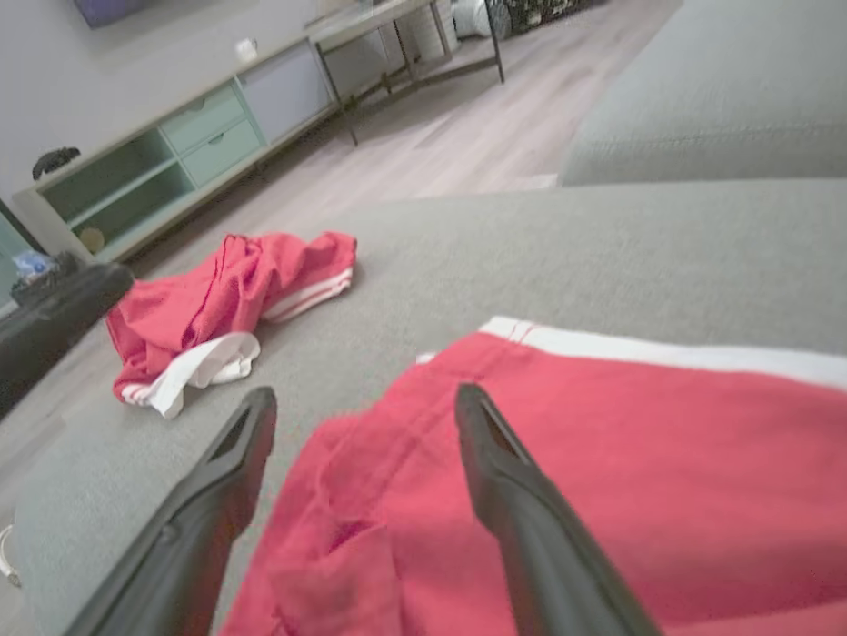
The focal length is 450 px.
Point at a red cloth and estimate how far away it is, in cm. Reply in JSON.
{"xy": [271, 271], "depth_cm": 32.7}
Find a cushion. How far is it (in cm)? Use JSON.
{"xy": [772, 89], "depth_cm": 38.3}
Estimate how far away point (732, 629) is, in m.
0.086
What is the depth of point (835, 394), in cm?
10.1
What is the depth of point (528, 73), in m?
1.972
